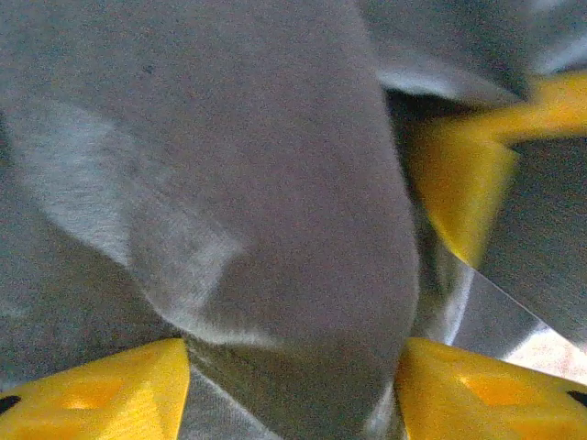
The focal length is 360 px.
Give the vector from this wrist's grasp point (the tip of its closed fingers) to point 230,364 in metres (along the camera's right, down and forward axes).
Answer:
(-0.015, 0.001, -0.002)

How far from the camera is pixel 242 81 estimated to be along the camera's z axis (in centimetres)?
7.9

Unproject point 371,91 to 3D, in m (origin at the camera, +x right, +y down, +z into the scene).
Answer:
(0.019, -0.029, 0.081)

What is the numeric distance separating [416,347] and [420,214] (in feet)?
0.14

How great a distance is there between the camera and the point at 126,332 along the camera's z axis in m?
0.09

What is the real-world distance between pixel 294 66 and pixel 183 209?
40 millimetres

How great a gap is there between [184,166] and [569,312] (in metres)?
0.09

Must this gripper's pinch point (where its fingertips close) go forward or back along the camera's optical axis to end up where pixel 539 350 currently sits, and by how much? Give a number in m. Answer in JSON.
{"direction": "forward", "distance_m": 0.128}

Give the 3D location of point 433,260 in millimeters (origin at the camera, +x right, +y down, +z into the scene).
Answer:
(46, 12, 113)

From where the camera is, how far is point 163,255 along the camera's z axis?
0.08 meters

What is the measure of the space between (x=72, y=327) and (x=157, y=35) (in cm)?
7.1

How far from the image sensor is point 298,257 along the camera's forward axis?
0.09 meters

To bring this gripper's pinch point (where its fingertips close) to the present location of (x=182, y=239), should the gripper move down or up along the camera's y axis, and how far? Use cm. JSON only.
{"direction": "up", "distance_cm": 3.1}

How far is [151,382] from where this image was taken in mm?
71

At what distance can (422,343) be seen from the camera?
8.5 cm

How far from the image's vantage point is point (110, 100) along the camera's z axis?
3.02 inches

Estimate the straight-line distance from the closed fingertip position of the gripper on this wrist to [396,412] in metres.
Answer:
0.03

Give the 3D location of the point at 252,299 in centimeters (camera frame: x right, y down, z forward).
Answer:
(-0.8, 1.9, 8.6)

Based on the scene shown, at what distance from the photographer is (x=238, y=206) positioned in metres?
0.08

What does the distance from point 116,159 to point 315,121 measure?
1.79 inches

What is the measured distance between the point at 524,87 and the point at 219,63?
76mm

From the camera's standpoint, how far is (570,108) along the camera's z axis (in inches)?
3.11
